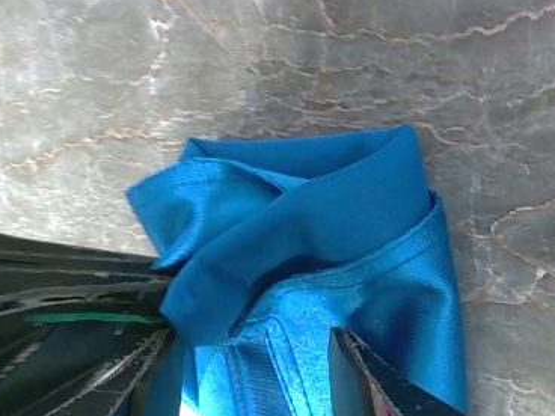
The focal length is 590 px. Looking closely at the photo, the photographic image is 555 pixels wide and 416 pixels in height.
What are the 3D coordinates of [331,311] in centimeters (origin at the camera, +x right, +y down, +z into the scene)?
(1.4, 2.6, 14.9)

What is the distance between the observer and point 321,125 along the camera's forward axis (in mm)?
159

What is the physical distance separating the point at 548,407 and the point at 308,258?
70mm

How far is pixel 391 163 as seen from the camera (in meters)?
0.140

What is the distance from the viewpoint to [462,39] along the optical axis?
136 mm

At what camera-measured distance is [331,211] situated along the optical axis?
13.9 centimetres

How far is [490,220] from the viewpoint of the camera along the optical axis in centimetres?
14.1

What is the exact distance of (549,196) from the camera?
13.3cm

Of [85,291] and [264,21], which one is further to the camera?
[264,21]

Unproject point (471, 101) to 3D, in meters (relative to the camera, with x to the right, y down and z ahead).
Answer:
(0.044, -0.024, 0.138)

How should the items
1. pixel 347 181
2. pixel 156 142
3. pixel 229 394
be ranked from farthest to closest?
pixel 156 142 → pixel 229 394 → pixel 347 181

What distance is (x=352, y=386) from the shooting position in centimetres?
10.5

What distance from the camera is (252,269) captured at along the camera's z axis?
142 mm

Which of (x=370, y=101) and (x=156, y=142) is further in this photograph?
(x=156, y=142)

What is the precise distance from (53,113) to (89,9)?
0.139ft

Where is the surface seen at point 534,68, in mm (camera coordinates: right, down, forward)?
(55, -29, 129)

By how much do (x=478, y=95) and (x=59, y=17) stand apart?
0.142 m

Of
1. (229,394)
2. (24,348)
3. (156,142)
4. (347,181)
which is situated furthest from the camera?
(156,142)

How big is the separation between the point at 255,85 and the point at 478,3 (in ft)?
0.203

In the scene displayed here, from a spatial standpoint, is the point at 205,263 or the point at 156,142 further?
the point at 156,142

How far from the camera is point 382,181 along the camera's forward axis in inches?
5.51

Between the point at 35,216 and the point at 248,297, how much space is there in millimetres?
132

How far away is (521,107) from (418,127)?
23 millimetres
